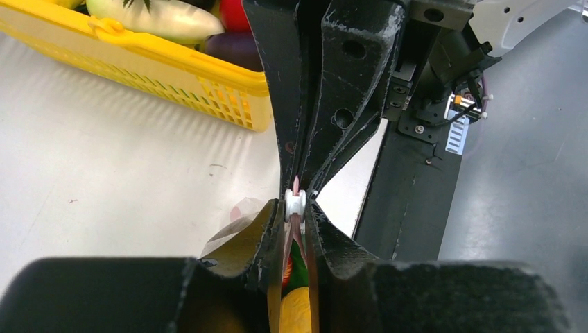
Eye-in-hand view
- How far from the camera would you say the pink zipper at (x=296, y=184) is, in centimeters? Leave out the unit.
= 15.3
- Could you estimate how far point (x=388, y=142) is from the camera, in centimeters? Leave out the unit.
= 48.5
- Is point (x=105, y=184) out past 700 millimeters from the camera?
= No
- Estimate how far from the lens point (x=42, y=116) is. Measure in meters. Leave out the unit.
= 0.454
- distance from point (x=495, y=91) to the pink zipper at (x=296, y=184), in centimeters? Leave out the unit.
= 53.7
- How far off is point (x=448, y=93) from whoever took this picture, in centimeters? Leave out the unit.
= 47.8
